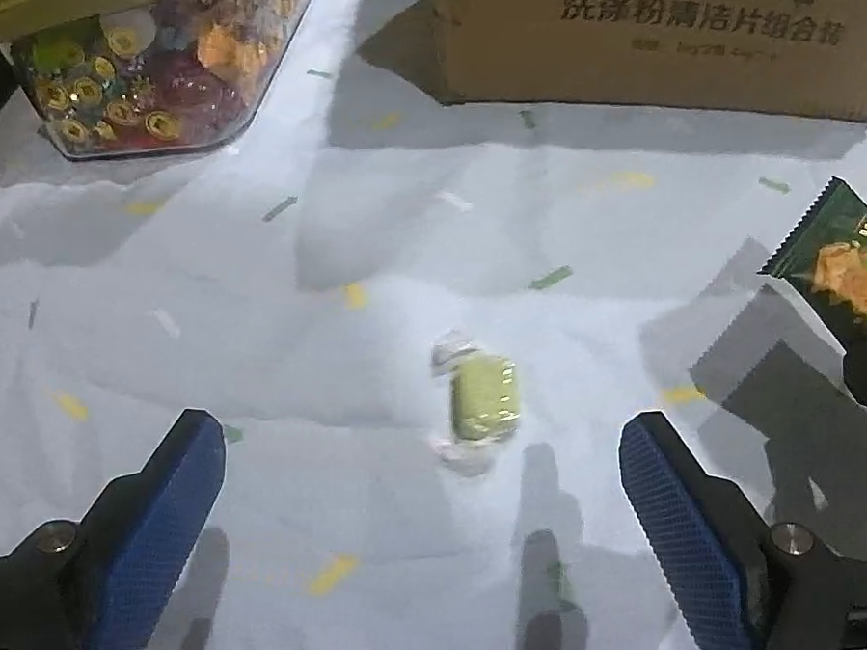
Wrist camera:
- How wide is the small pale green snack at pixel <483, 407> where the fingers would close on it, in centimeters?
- 1.9 cm.
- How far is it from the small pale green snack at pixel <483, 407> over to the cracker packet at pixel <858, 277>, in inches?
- 4.5 in.
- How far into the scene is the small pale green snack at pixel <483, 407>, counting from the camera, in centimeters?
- 16.6 cm.
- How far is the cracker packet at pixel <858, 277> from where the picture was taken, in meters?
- 0.132 m.
